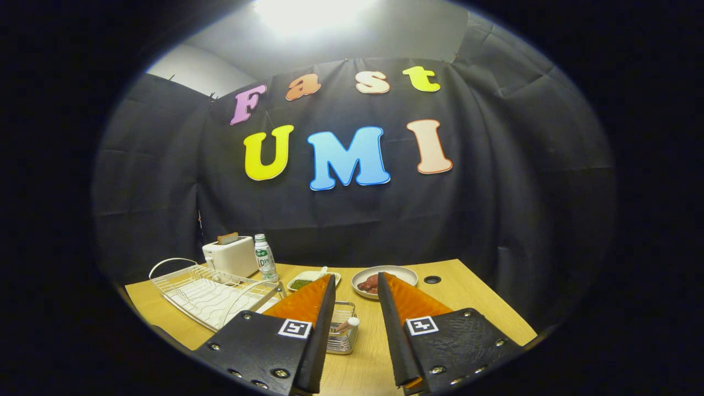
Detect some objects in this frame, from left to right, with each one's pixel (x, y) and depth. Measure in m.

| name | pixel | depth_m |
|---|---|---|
| white toaster | [237, 257] | 0.504 |
| yellow letter U | [254, 169] | 0.787 |
| white plastic bottle | [263, 253] | 0.514 |
| blue letter M | [364, 149] | 0.752 |
| red meat | [372, 282] | 0.487 |

